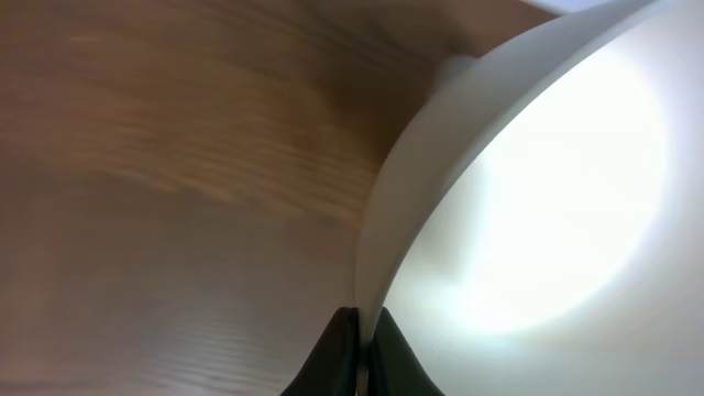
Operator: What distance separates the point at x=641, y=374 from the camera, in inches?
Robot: 6.0
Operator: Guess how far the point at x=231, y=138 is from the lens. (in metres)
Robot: 0.366
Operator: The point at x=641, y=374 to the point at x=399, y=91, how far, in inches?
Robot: 13.5
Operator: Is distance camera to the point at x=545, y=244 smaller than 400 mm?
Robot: yes
